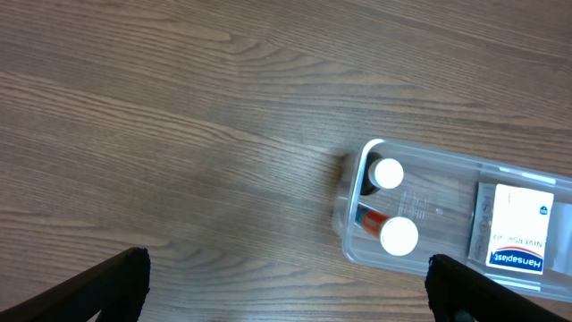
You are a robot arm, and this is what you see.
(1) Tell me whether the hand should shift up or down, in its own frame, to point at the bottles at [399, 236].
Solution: down
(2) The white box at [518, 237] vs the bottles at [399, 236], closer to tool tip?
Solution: the bottles
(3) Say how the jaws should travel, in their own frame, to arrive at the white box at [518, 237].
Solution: right: 0.301 m, then down: 0.180 m, then forward: 0.221 m
